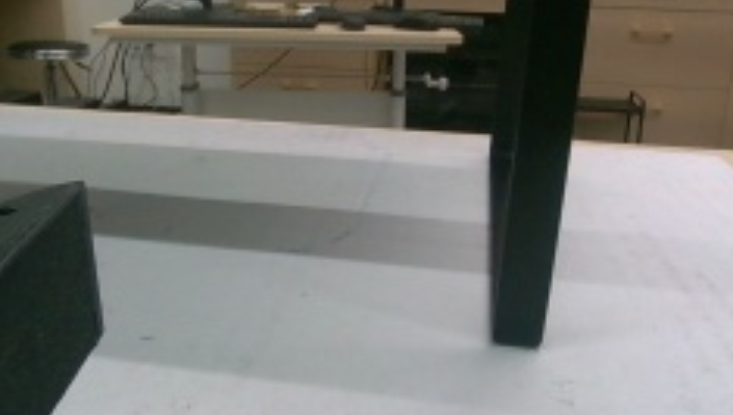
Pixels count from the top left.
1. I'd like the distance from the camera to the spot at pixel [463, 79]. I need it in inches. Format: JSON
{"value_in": 96.3}
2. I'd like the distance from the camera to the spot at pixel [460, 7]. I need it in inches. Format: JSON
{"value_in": 98.8}
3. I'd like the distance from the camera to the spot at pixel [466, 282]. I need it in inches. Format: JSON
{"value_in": 9.8}
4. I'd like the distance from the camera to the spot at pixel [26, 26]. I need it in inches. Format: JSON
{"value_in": 136.7}
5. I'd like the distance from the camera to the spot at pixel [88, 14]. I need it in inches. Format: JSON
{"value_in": 131.7}
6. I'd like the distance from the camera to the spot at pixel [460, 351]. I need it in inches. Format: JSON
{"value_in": 8.2}
